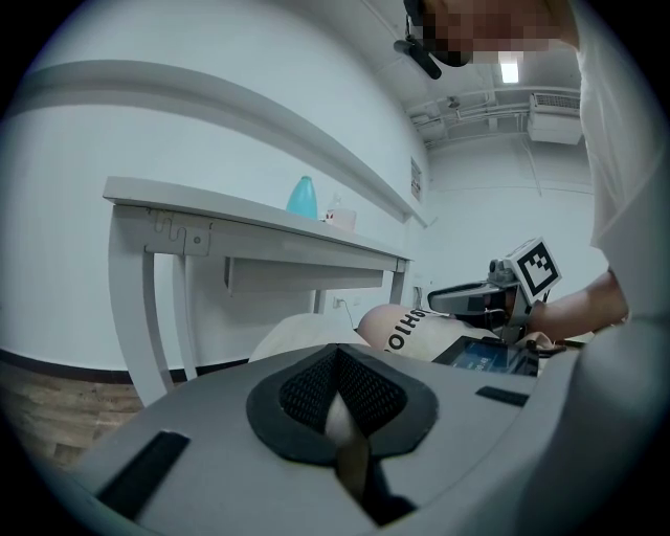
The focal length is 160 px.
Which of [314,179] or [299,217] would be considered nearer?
[299,217]

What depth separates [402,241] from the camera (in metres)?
2.007

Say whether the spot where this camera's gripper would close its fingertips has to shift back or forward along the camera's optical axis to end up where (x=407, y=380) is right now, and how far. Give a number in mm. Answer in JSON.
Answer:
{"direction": "back", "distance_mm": 50}

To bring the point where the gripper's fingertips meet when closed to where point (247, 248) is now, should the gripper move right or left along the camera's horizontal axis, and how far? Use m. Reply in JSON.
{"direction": "left", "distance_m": 0.139}

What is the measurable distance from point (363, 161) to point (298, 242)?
1.161 metres

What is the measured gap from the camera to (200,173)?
0.539m

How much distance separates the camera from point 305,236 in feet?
0.902

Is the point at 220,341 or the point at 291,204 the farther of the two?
the point at 220,341

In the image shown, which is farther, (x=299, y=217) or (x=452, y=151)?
(x=452, y=151)

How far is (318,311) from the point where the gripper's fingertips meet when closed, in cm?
89.5

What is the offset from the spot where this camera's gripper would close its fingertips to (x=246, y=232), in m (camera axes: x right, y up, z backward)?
(-0.138, 0.104, -0.098)

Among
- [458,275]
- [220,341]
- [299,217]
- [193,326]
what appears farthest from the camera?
[458,275]

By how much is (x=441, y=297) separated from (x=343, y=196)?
1169 mm

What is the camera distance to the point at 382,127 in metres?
1.253

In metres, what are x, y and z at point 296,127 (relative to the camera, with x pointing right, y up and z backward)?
(-0.241, 0.855, -0.758)

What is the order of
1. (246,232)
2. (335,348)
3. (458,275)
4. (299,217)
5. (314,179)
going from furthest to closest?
(458,275), (314,179), (299,217), (246,232), (335,348)

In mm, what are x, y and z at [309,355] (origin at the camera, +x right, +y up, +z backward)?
(-17, -55, -91)

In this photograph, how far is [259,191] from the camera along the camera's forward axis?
75.3 centimetres

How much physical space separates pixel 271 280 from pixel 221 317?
640 millimetres

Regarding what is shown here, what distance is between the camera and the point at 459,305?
0.174 metres

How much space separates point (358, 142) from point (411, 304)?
225.5 centimetres

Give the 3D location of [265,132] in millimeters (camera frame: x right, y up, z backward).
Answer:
(-411, 785, -703)

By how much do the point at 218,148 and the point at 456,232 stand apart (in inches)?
113.38

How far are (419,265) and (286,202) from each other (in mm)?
2297

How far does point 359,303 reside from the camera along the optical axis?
4.742 feet

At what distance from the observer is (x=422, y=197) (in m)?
2.124

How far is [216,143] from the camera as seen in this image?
55.2cm
